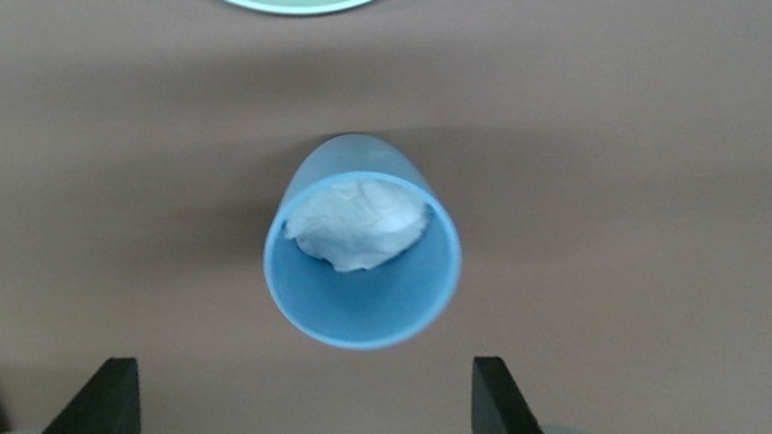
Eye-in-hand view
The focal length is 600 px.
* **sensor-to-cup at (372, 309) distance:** 28.1 cm.
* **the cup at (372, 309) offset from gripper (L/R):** Right 2.3 cm.
